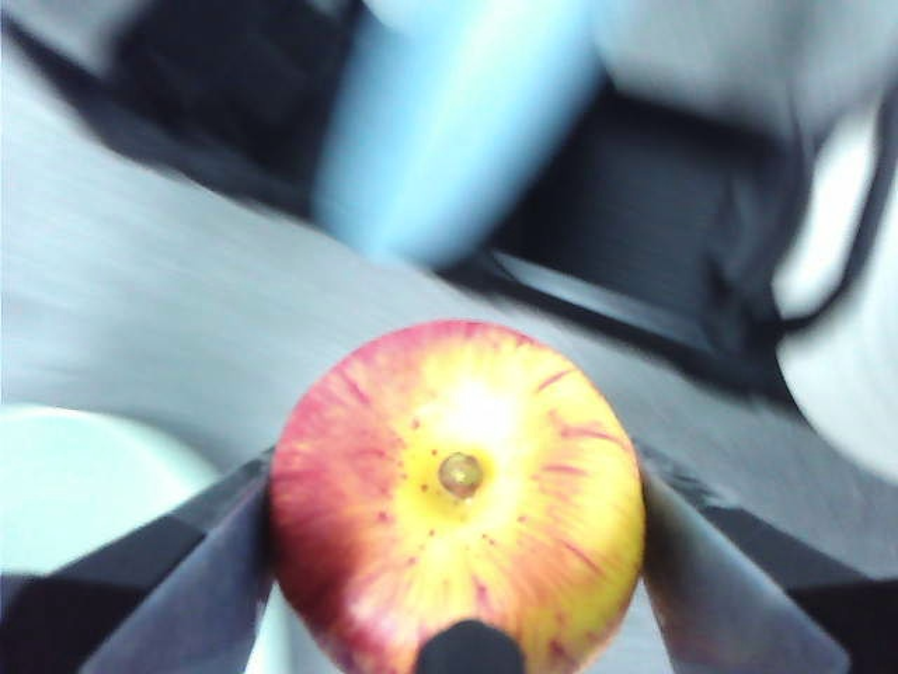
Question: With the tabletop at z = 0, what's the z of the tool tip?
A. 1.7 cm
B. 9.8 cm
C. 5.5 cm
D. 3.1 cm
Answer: B. 9.8 cm

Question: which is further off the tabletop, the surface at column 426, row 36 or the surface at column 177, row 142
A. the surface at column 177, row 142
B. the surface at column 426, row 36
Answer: B. the surface at column 426, row 36

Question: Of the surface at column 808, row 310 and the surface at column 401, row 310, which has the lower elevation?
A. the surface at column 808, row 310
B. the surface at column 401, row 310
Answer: B. the surface at column 401, row 310

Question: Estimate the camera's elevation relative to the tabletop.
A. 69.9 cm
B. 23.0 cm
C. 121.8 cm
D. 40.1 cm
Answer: B. 23.0 cm

